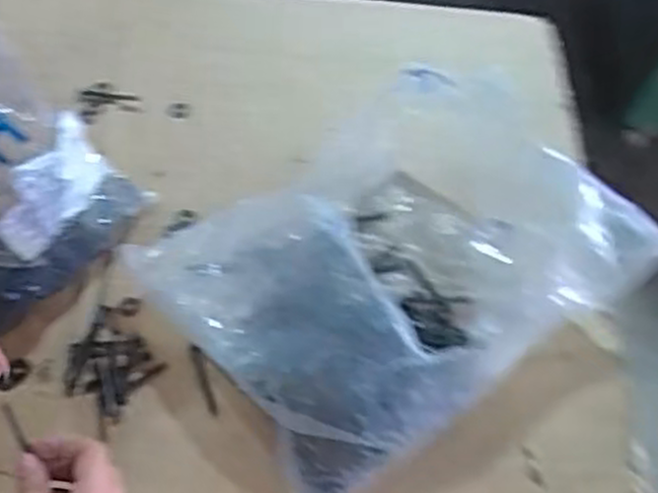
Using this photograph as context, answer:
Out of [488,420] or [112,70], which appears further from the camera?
[112,70]

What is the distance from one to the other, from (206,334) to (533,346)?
274mm

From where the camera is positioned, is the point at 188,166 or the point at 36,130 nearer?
the point at 36,130

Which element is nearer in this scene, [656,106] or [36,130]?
[36,130]

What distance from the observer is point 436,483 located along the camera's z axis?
0.638 m

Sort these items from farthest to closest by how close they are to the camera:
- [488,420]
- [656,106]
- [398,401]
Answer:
1. [656,106]
2. [488,420]
3. [398,401]

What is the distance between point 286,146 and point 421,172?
0.443 feet

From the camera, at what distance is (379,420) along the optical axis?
0.596 meters

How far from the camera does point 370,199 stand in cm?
77.4

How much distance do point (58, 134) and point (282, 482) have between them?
0.329 metres

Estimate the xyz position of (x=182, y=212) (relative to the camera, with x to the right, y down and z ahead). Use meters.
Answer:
(-0.136, -0.032, 0.729)

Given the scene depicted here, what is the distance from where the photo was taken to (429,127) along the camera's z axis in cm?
75.0

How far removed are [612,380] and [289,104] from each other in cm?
38.9

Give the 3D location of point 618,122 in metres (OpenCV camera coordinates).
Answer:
(0.620, -0.272, 1.844)

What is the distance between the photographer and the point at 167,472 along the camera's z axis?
1.984ft

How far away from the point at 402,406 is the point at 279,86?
0.387 m

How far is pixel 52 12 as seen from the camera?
2.865ft

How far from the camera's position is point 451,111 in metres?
0.725

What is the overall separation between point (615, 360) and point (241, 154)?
0.391 meters

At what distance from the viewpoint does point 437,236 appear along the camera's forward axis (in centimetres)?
76.5

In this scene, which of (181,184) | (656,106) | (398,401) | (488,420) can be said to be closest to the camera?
(398,401)

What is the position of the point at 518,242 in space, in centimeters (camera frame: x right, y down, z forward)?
(14.3, -0.4, 64.3)

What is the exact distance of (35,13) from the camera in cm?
87.5
